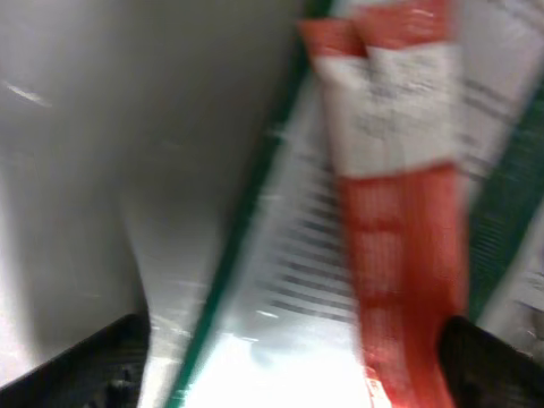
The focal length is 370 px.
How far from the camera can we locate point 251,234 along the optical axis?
0.289 ft

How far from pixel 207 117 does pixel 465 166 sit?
0.204 feet

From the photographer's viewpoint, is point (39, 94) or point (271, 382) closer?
point (39, 94)

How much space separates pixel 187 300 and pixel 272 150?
4.2 cm

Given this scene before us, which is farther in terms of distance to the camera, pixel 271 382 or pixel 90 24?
pixel 271 382

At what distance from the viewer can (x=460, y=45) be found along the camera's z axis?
81mm

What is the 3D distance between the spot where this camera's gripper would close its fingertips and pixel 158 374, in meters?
0.035

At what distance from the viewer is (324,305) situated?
0.308 ft

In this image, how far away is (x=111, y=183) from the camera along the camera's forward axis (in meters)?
0.081

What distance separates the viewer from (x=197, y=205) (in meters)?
0.085

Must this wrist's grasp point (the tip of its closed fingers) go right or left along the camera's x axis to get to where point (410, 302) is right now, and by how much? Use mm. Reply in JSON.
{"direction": "right", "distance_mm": 30}

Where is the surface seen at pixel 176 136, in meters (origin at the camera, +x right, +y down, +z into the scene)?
(-0.021, -0.015, 0.081)

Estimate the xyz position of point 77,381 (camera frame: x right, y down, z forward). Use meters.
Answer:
(-0.036, 0.033, 0.070)

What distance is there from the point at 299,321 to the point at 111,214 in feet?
0.171

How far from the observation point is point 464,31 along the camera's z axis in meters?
0.080

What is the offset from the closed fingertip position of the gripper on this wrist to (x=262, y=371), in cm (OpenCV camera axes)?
(-0.7, 1.0, 0.2)

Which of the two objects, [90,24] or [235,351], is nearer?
[90,24]

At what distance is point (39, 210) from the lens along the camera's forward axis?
3.22 inches

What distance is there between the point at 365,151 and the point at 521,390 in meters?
0.053

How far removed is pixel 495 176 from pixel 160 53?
8.3cm

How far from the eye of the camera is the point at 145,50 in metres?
0.075

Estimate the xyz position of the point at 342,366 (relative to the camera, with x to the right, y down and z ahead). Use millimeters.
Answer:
(19, 44, 99)

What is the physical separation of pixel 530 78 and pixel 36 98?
10.9 centimetres

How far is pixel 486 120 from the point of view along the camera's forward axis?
0.280ft
